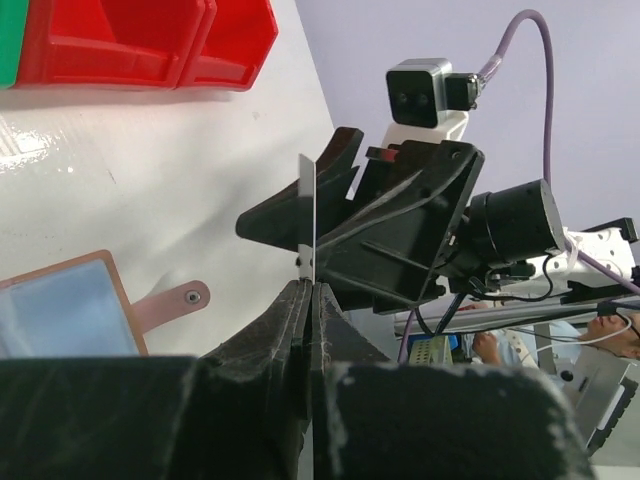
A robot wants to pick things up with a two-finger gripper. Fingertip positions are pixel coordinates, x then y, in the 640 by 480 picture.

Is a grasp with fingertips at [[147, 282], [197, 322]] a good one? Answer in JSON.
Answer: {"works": true}

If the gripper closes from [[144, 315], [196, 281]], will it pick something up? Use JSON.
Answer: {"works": false, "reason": "blocked"}

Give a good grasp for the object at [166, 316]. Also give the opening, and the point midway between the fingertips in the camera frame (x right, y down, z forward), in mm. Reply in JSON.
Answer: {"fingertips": [[149, 283], [196, 321]], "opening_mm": 51, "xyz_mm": [-109, 43, 283]}

